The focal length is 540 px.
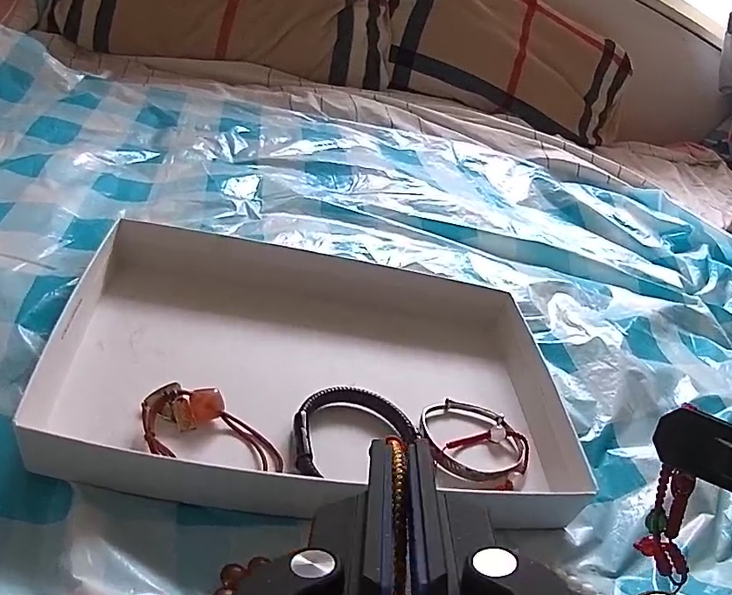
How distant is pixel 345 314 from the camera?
1.209 feet

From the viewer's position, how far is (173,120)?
2.099ft

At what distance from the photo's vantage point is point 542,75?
0.999 m

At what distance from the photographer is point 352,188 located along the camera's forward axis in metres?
0.602

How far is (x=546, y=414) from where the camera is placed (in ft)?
1.036

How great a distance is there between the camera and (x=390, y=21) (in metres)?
0.925

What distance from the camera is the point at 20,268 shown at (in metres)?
0.297

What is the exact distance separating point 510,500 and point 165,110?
63.4 cm

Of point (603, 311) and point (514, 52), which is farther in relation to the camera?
point (514, 52)

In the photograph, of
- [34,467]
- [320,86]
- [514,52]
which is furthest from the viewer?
[514,52]

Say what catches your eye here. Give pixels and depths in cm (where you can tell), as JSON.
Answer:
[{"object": "orange-stone bracelet", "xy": [192, 421]}, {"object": "plaid pillow", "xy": [306, 5], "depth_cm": 82.8}, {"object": "multicoloured beaded bracelet", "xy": [398, 495]}, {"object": "red knotted bracelet", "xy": [665, 526]}, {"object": "black bracelet", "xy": [332, 430]}, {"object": "shallow white box", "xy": [114, 294], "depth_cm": 31.9}]

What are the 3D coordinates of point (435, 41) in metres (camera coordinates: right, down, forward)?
(0.128, -0.487, 0.939)

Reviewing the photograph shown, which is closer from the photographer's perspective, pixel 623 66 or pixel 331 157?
pixel 331 157

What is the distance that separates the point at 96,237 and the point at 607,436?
1.296ft

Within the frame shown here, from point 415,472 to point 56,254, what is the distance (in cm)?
32.4

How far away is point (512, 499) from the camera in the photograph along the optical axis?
242 millimetres

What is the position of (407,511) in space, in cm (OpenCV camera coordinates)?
(0.8, 4.1, 9.7)

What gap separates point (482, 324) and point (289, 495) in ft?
0.728
